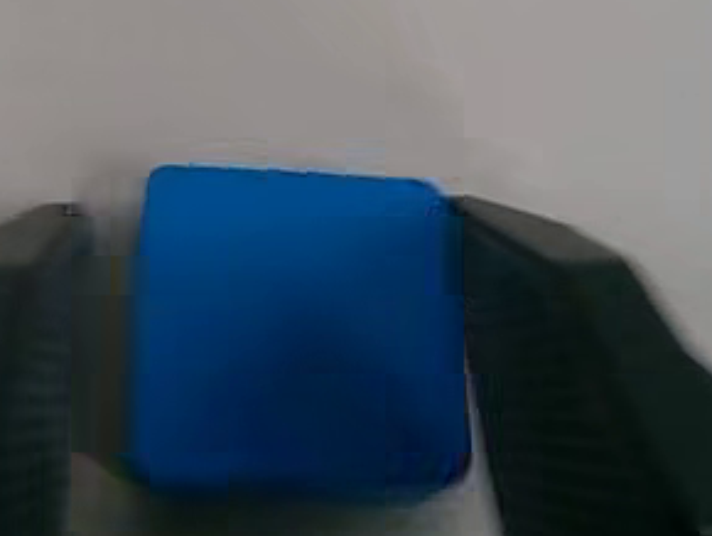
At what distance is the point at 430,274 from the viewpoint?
0.097 metres

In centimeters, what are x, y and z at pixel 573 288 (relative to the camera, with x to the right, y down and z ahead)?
(1.6, 0.1, 7.7)

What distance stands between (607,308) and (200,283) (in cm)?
3.6

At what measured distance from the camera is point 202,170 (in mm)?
97

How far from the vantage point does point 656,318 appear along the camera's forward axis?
2.97 inches

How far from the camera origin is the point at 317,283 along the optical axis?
3.65 inches

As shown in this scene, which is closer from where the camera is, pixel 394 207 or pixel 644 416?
pixel 644 416

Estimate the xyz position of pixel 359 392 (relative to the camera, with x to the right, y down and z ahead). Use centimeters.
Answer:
(0.0, 1.1, 9.0)

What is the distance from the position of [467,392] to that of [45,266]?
0.042 m

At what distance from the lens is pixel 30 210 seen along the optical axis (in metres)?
0.096

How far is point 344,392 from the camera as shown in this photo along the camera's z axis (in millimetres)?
90

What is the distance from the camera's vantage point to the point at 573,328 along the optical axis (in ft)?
0.250

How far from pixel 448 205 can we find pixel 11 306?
49 mm

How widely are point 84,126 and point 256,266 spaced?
0.031 m

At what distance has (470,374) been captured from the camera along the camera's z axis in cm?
9.5
